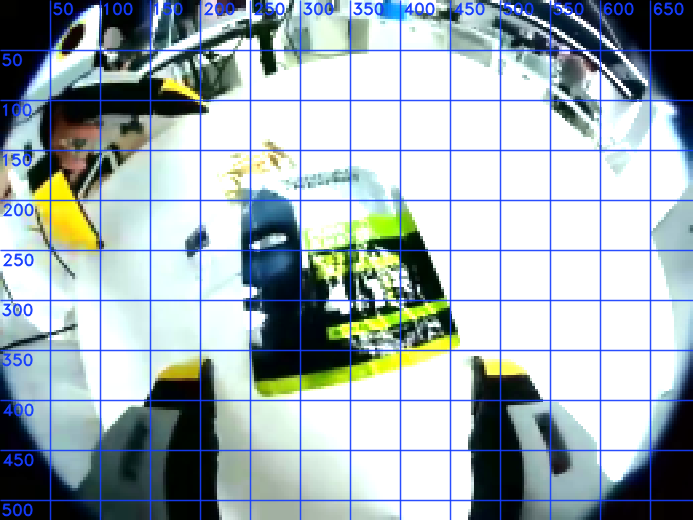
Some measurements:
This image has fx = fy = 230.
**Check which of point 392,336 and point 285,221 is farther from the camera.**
Point 285,221.

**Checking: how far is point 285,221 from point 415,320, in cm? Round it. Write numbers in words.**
Eleven centimetres.

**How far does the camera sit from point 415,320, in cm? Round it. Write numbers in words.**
Thirteen centimetres.

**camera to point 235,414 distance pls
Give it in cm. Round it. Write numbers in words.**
Ten centimetres.

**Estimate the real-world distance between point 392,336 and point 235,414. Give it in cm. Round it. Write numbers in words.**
Ten centimetres.

